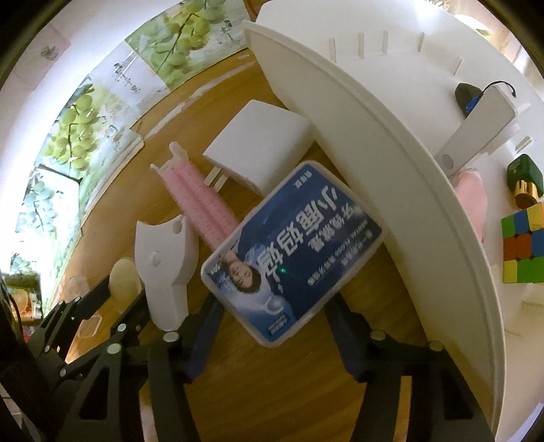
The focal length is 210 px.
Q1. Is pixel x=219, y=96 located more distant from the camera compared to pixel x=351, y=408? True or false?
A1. true

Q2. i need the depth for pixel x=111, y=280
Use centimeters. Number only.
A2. 14.5

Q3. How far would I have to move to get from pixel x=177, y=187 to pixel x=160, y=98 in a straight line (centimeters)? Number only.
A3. 18.0

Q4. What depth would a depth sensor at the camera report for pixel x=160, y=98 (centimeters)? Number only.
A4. 19.8

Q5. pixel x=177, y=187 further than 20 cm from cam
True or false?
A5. false

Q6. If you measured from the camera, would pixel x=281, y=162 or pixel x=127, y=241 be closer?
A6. pixel x=281, y=162

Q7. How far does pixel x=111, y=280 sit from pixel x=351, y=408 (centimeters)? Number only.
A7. 22.3

